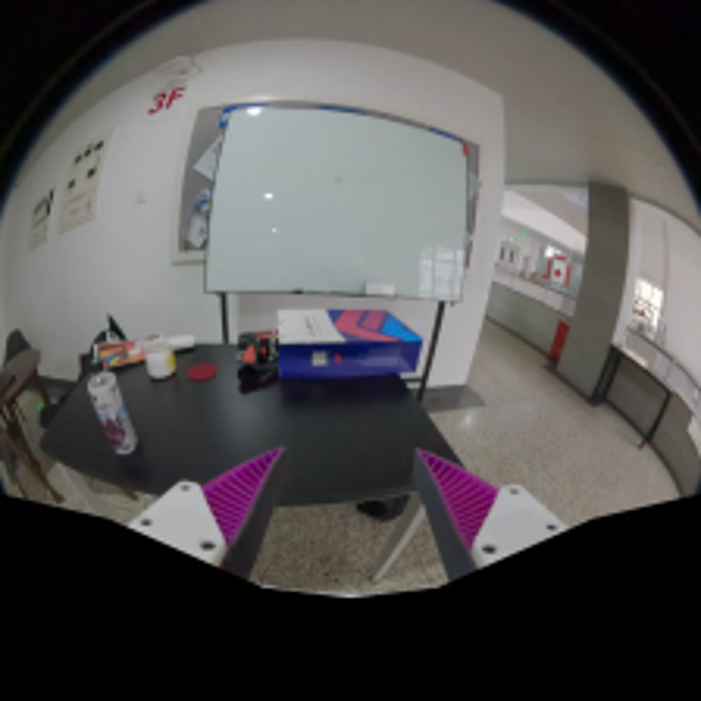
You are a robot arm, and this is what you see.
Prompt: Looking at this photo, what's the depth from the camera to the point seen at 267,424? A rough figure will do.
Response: roughly 538 mm

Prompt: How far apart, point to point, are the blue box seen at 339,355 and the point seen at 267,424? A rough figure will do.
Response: roughly 282 mm

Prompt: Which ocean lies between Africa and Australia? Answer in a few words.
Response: The Indian Ocean

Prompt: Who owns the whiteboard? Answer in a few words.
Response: Can't tell from the photo.

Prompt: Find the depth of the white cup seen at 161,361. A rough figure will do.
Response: roughly 591 mm

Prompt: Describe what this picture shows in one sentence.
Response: A gripper with two purple-padded fingers faces a dark table holding a colourful box, a can and other small items, with a whiteboard behind it and a hallway to the right.

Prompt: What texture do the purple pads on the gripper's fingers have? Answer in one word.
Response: Ridged

